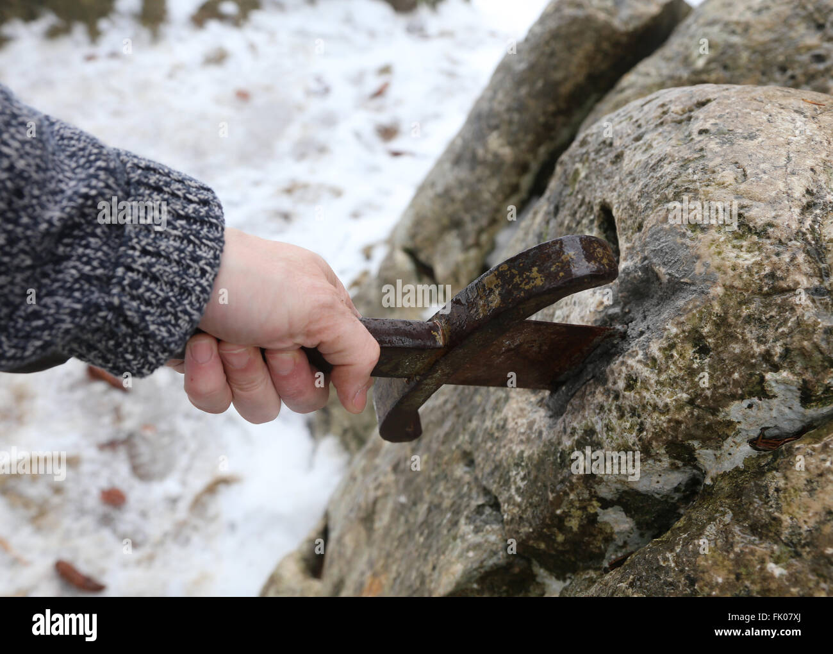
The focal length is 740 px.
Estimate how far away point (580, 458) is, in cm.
46.3
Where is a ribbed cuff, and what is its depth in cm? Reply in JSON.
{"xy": [152, 270], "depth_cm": 36.4}
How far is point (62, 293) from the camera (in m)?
0.345
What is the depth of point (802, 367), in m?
0.395
